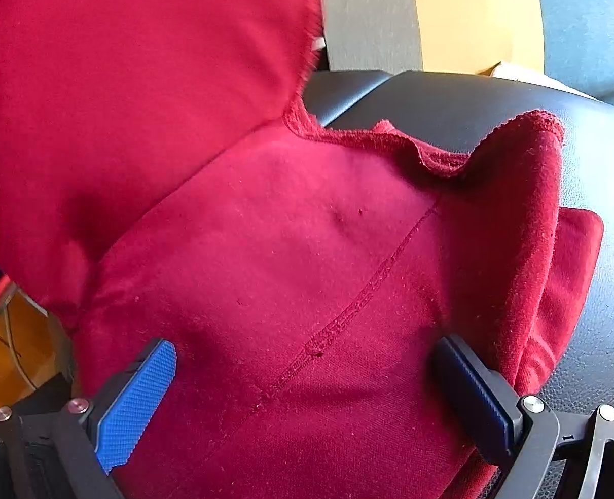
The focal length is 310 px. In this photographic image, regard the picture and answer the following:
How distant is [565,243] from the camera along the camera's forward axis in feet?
0.382

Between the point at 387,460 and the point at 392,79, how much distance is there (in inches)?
16.02

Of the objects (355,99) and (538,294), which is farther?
(355,99)

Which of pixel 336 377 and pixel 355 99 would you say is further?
pixel 355 99

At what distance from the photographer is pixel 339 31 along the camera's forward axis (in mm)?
869

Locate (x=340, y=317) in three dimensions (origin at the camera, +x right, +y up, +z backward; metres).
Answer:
(0.013, -0.027, -0.122)

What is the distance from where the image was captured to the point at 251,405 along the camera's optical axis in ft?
0.340

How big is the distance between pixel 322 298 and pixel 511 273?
0.252 feet

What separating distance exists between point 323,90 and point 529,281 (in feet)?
1.232

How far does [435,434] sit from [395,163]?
0.151m

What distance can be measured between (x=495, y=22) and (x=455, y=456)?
939mm

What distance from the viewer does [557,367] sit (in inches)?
3.52

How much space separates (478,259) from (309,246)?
0.254ft

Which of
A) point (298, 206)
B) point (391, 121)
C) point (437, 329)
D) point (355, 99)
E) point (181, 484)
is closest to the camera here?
point (181, 484)

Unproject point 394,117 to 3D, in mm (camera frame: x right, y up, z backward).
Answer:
(83, 124, -267)

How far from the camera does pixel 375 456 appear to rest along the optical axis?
0.085 meters

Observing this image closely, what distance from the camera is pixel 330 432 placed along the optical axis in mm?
94

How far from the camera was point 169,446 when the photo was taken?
9.4 cm

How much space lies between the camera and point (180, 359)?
11.9cm

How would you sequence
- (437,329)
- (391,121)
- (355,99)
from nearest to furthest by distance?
1. (437,329)
2. (391,121)
3. (355,99)

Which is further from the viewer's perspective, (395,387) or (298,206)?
(298,206)

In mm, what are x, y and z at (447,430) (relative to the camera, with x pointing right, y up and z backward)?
(48, -62, -85)

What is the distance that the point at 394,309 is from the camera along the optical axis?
122mm
